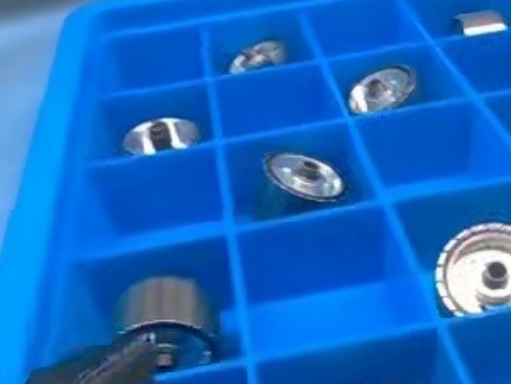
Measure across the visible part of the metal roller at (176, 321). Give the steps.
Real size ≈ 3.1 cm
Edge pixels: (118, 331), (218, 314)
Apparent size = √((218 − 118)² + (331 − 314)²) = 101 px
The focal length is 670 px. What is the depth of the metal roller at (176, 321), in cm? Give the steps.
Distance = focal length × real size ÷ apparent size = 670 × 3.1 ÷ 101 = 20.6 cm
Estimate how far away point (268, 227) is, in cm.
22.3
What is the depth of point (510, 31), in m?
0.302
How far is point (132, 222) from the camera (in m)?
0.270
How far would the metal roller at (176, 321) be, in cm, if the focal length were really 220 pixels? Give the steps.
Distance = focal length × real size ÷ apparent size = 220 × 3.1 ÷ 101 = 6.8 cm
